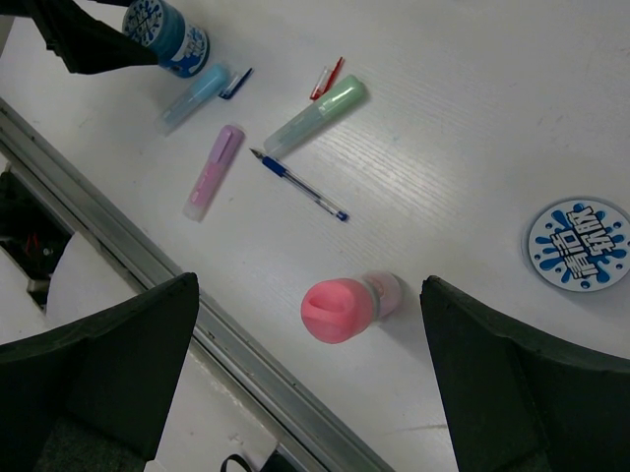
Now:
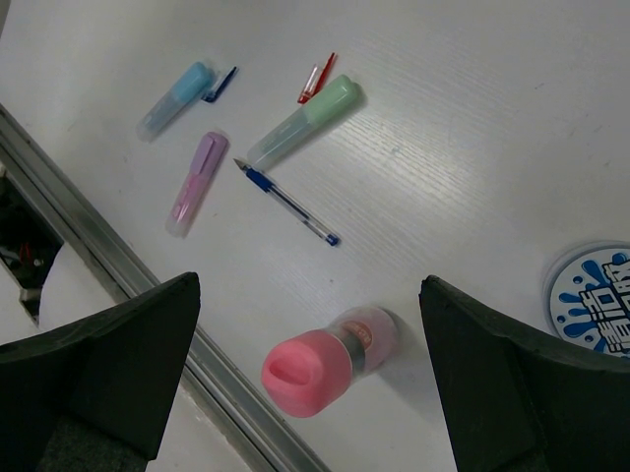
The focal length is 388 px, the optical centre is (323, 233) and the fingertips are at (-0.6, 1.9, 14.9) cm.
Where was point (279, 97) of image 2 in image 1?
[292, 95]
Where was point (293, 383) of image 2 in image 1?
[331, 311]
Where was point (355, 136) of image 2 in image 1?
[361, 127]
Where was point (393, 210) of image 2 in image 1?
[395, 189]
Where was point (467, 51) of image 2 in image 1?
[455, 57]
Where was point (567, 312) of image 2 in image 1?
[541, 251]
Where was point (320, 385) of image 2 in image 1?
[352, 314]
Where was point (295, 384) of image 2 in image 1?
[333, 312]
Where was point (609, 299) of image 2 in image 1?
[572, 238]
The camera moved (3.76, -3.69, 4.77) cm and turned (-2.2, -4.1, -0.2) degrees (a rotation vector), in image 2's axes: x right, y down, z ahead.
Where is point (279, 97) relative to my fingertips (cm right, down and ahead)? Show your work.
Same point in image 1: (292, 95)
Lens distortion: small
With the camera's turn undone = (292, 95) rotated by (2.2, 4.1, 0.2) degrees = (320, 78)
Parallax in x = 320 − 279 = 41 px
Pixels from centre = 320 − 323 = -3 px
Depth = (focal length × move right − pixels from centre × move ahead) / parallax = (388 × 3.76 − (-3) × 4.77) / 41 = (1458.88 − (-14.31)) / 41 = 1473.19 / 41 = 35.9 cm
Right of the camera = (x − centre x) × depth / focal length = (279 − 323) × 35.9 / 388 = -4.1 cm
Down from the camera = (y − centre y) × depth / focal length = (97 − 233) × 35.9 / 388 = -12.6 cm
Offset = (right, down, depth) − fingertips = (-4.1, -12.6, 35.9) − (-0.6, 1.9, 14.9) = (-3.5, -14.5, 21.0) cm
Between the fingers? no
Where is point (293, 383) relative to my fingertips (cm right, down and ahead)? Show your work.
Same point in image 1: (331, 311)
Lens distortion: small
With the camera's turn undone = (331, 311) rotated by (2.2, 4.1, 0.2) degrees = (358, 296)
Parallax in y = 296 − 383 = -87 px
Pixels from centre = 296 − 233 = 63 px
Depth = (focal length × move down − pixels from centre × move ahead) / parallax = (388 × (-3.69) − 63 × 4.77) / (-87) = (-1431.72 − 300.51) / (-87) = -1732.23 / (-87) = 19.9 cm
Right of the camera = (x − centre x) × depth / focal length = (293 − 323) × 19.9 / 388 = -1.5 cm
Down from the camera = (y − centre y) × depth / focal length = (383 − 233) × 19.9 / 388 = 7.7 cm
Offset = (right, down, depth) − fingertips = (-1.5, 7.7, 19.9) − (-0.6, 1.9, 14.9) = (-0.9, 5.8, 5.0) cm
Between the fingers? no
